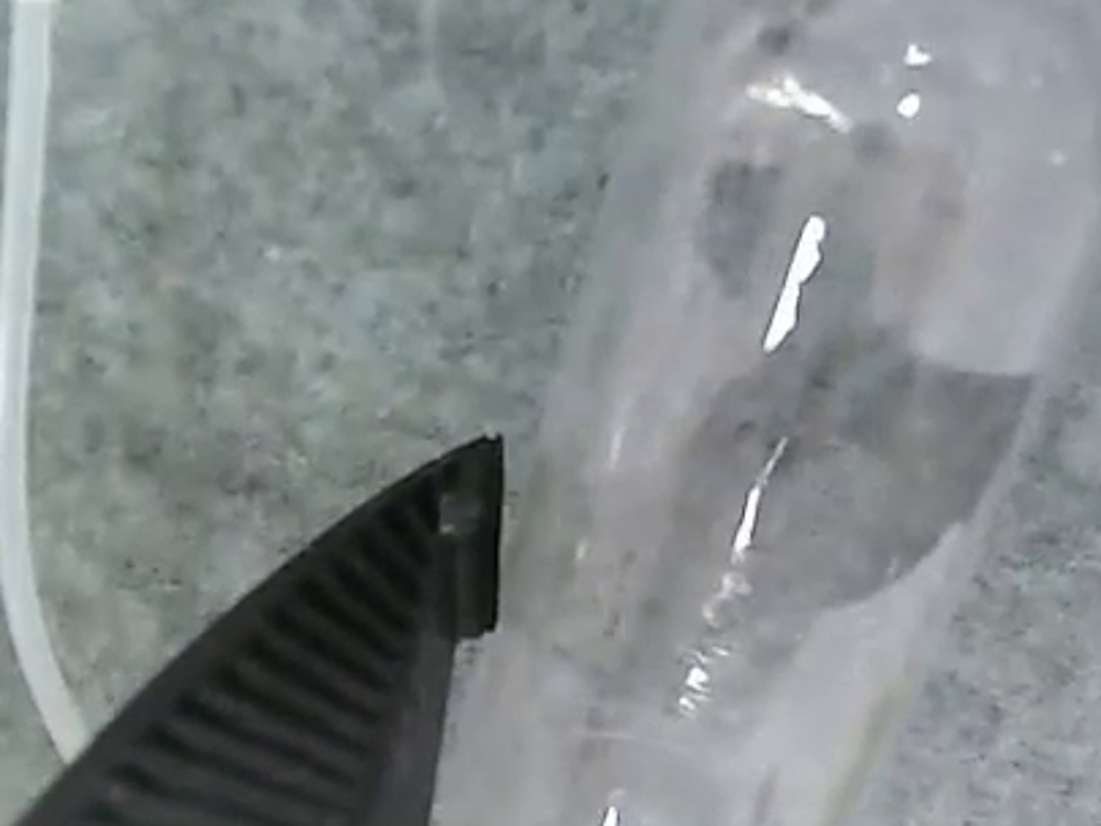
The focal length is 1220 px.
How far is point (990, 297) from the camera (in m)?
0.13
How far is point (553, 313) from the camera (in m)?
0.13
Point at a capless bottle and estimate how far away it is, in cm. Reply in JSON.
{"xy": [887, 235], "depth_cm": 12.3}
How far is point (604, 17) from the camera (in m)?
0.12
